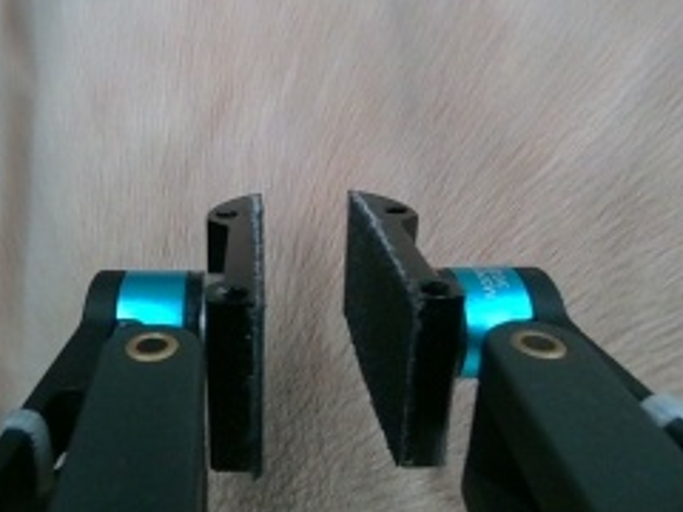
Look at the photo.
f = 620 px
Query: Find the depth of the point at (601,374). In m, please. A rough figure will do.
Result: About 0.07 metres from the camera.
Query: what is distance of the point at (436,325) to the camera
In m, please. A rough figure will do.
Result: Looks like 0.08 metres.
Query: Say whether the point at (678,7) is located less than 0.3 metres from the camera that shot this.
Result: yes
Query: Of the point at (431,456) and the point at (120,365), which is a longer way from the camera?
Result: It's the point at (431,456).
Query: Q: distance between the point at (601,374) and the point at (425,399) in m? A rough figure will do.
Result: I'd say 0.02 metres.
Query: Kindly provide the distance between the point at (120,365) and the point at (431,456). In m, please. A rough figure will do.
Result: Estimated: 0.04 metres.
